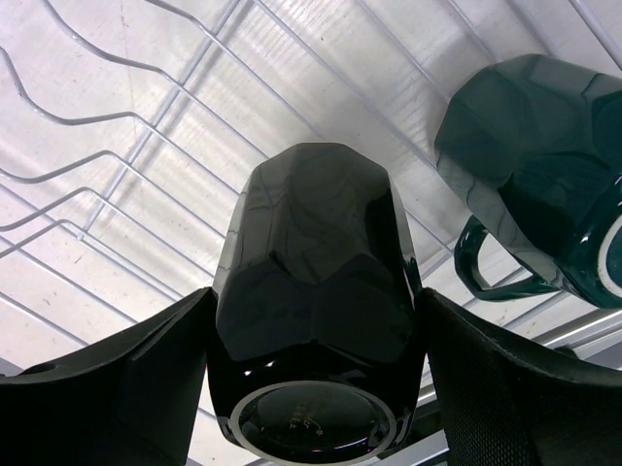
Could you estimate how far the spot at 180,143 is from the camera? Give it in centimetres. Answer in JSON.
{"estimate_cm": 24.2}
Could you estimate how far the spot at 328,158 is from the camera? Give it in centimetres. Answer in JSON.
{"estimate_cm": 17.1}
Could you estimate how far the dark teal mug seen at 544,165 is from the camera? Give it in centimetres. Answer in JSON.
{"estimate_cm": 12.8}
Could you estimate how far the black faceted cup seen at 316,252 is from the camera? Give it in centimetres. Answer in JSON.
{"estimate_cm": 11.9}
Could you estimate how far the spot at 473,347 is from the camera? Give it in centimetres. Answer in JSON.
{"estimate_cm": 9.4}
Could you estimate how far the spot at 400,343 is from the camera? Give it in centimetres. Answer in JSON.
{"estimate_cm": 10.6}
